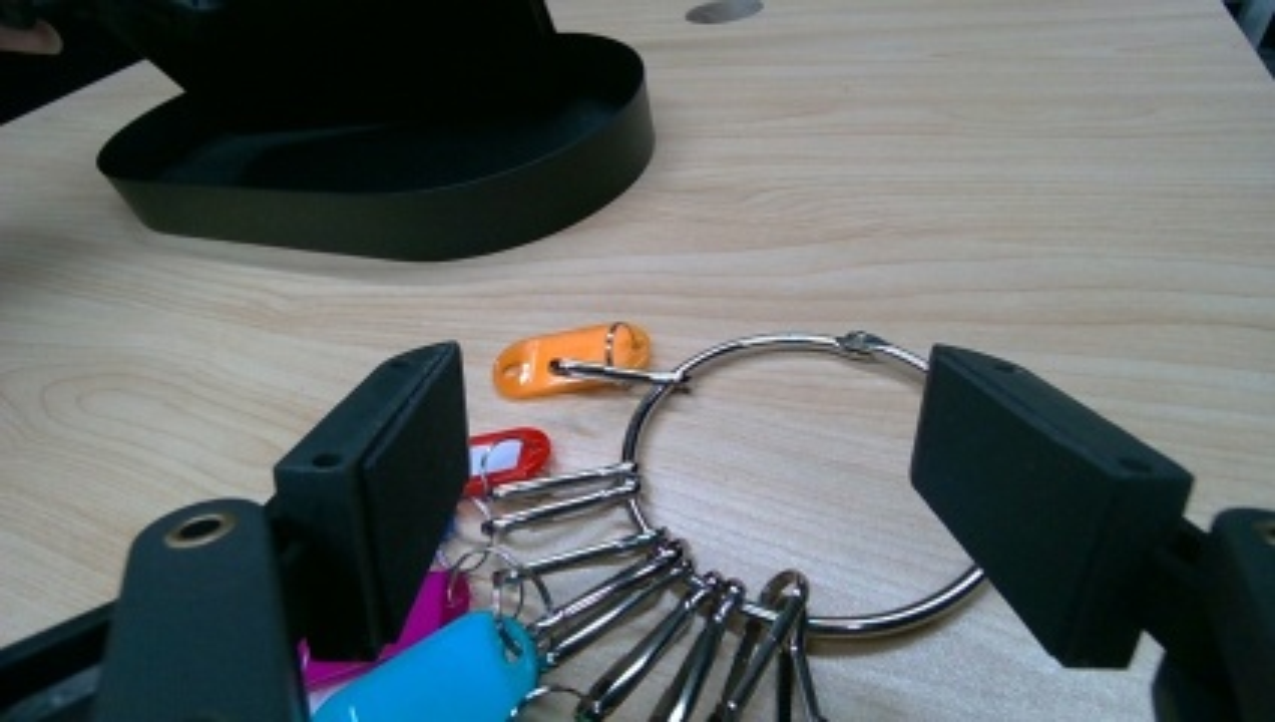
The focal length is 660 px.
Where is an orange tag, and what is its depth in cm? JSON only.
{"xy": [611, 344], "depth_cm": 18.0}
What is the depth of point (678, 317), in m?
0.205
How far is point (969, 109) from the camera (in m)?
0.271
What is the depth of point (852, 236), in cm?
22.1
